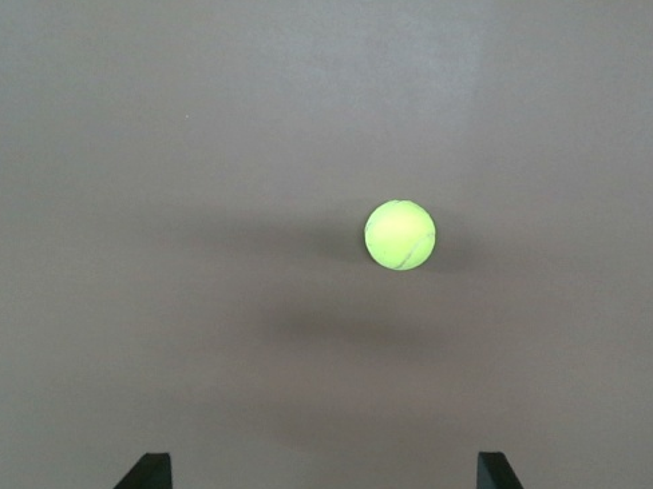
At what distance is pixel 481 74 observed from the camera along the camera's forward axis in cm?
47.8

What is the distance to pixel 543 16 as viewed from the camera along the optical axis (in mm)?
463

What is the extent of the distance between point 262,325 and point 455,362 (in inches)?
8.17

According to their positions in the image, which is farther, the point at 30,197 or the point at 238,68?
the point at 30,197

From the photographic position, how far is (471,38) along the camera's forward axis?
18.59 inches

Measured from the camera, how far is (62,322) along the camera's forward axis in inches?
22.24

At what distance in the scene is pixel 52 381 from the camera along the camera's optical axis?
581mm

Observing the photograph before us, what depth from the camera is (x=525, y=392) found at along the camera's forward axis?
0.539 m

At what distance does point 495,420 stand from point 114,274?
435 mm

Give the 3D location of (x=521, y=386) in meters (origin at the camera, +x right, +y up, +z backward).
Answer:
(0.209, -0.153, -0.538)

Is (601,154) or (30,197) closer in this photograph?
(601,154)

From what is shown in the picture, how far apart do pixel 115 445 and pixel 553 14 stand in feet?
2.089

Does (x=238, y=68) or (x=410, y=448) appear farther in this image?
(x=410, y=448)

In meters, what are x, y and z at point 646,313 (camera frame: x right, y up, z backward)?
(0.331, -0.071, -0.511)

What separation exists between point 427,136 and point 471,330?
0.204 metres

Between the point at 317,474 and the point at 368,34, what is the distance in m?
0.469

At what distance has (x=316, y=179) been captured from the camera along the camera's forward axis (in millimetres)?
512

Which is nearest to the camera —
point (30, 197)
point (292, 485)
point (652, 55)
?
point (652, 55)

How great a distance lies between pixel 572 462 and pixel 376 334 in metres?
0.268

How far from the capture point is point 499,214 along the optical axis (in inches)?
19.82

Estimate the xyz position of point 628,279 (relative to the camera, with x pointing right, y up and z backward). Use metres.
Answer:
(0.307, -0.036, -0.505)

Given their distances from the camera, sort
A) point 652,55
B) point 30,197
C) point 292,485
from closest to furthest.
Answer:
point 652,55 → point 30,197 → point 292,485

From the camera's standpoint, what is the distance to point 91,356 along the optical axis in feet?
1.871
